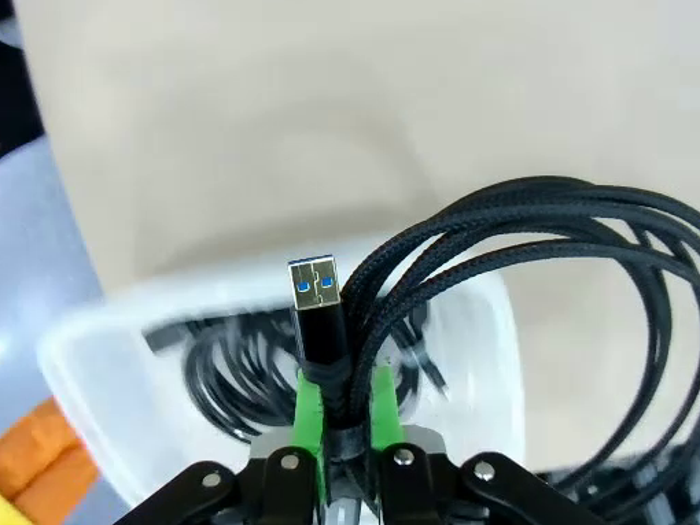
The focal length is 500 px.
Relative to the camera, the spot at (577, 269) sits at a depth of 360 mm.
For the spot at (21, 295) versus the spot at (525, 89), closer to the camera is the spot at (525, 89).
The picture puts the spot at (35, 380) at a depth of 1757 mm.
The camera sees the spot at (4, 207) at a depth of 1416 mm.
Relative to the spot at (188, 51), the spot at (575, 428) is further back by 103 mm.
